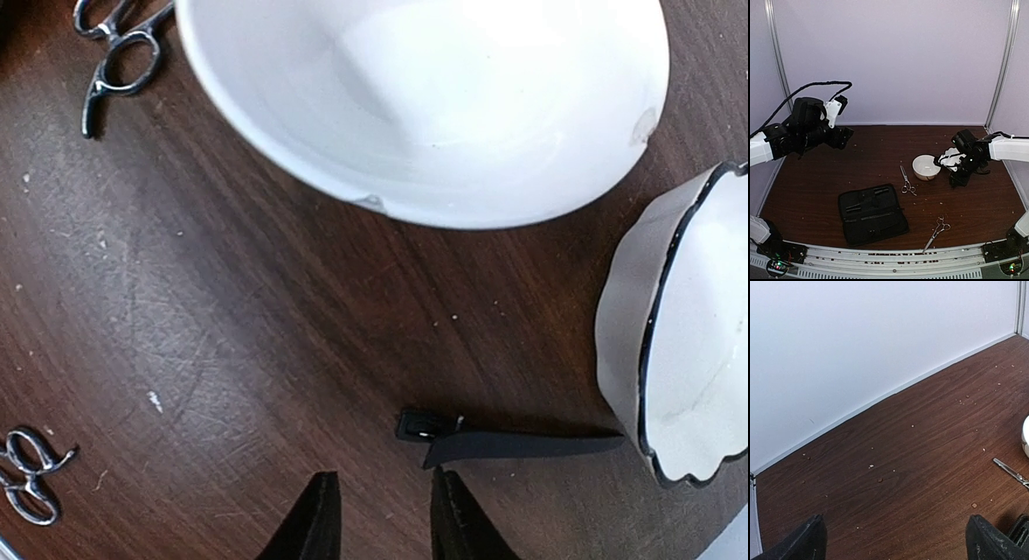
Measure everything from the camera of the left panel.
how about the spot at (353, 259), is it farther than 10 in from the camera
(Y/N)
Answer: N
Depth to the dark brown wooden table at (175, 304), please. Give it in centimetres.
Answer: Roughly 12.6 cm from the viewpoint.
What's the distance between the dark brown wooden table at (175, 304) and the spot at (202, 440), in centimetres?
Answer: Somewhere around 5.4 cm.
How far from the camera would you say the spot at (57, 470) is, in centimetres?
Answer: It's 12.5 cm away.
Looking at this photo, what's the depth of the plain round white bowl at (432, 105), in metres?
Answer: It's about 0.119 m away.
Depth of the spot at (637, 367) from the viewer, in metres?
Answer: I'd estimate 0.105 m.
